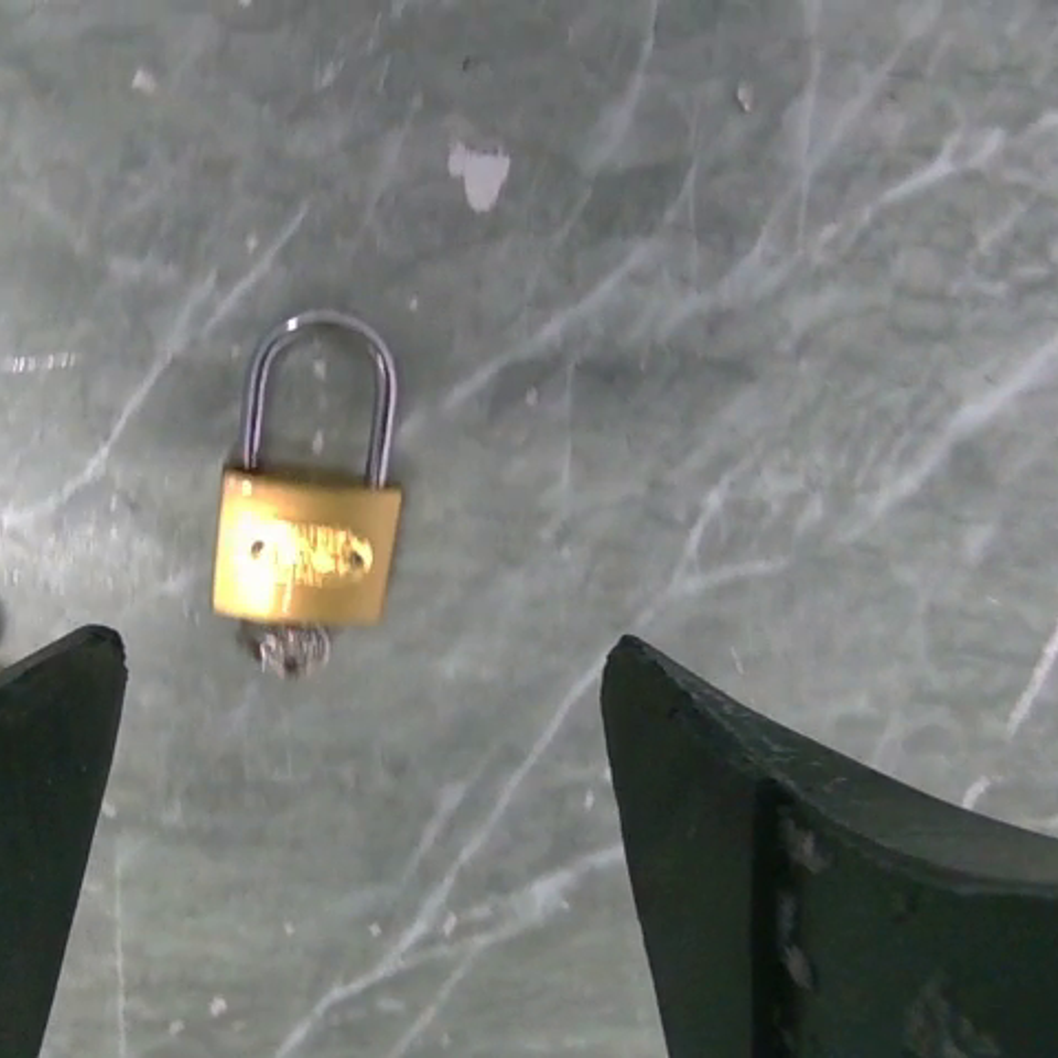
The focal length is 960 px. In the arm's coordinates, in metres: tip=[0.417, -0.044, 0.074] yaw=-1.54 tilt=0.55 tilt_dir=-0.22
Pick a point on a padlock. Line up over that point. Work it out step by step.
Padlock: pixel (307, 523)
Where the gripper would land: (334, 537)
Error right in the picture ≈ -0.005 m
Error up in the picture ≈ 0.003 m
Picture right, in the arm's axes = (cos(yaw), sin(yaw)) = (cos(-1.54), sin(-1.54)) = (0.031, -1.000)
Picture up, in the arm's axes = (-sin(yaw), cos(yaw)) = (1.000, 0.031)
Move = error right × picture right + error up × picture up = -0.005 × (0.031, -1.000) + 0.003 × (1.000, 0.031) = (0.003, 0.005) m
Goal = tip + move = (0.417, -0.044) + (0.003, 0.005) = (0.420, -0.039) m
Length of the move = √(0.003² + 0.005²) = 0.006 m
Lined up already (within 0.02 m)? 0.006 < 0.02, so yes
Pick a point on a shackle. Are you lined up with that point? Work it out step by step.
Shackle: pixel (320, 318)
Where the gripper would land: (334, 537)
Error right in the picture ≈ -0.001 m
Error up in the picture ≈ 0.043 m
Picture right, in the arm's axes = (cos(yaw), sin(yaw)) = (cos(-1.54), sin(-1.54)) = (0.031, -1.000)
Picture up, in the arm's axes = (-sin(yaw), cos(yaw)) = (1.000, 0.031)
Move = error right × picture right + error up × picture up = -0.001 × (0.031, -1.000) + 0.043 × (1.000, 0.031) = (0.043, 0.002) m
Goal = tip + move = (0.417, -0.044) + (0.043, 0.002) = (0.460, -0.042) m
Length of the move = √(0.043² + 0.002²) = 0.043 m
Lined up (within 0.02 m)? 0.043 ≥ 0.02, so no
